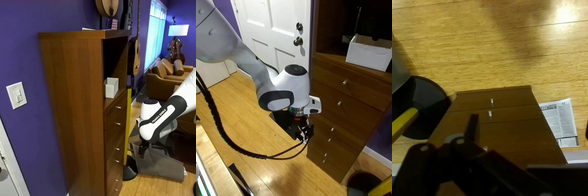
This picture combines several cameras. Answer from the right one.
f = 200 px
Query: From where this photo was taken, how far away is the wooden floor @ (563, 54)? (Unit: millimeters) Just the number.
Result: 939
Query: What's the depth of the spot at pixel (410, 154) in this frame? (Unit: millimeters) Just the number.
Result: 101
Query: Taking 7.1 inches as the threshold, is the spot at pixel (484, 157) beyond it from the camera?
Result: no
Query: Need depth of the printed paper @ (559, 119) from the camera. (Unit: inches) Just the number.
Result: 40.9
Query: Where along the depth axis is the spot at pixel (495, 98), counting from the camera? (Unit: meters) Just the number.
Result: 0.856
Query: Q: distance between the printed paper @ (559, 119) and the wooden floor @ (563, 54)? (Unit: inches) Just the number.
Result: 13.2
